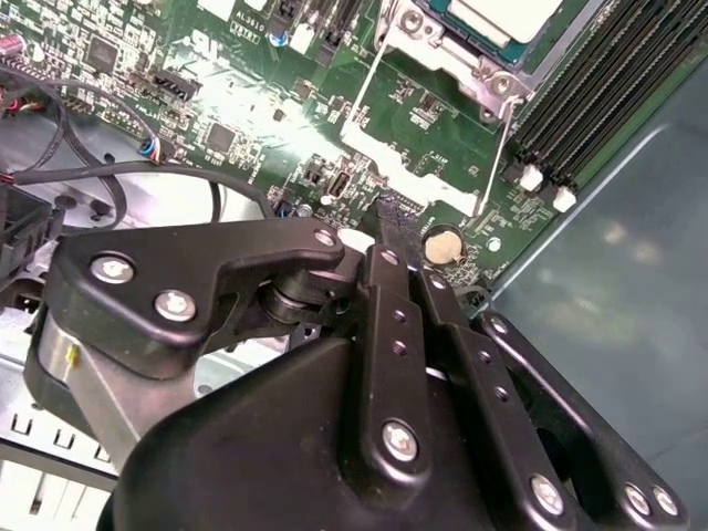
Which is nearer to us in this shot, the CPU at (503,17) or point (455,357)? Point (455,357)
Along the viewing direction, how far away is point (51,43) (inches)? 7.3 inches
whether point (419,503) is farther from the viewer than the socket at (437,50)
Return a boolean. False
Range to point (529,59) (inches)? 7.2 inches
Which of point (398,330) and point (341,511) is at the greater distance from the camera? Point (398,330)
Under 20 inches from the camera, point (643,200)? Return a boolean. True
Checking: how far is the socket at (437,50) from the CPU at (503,17) (inches)? 1.1 inches
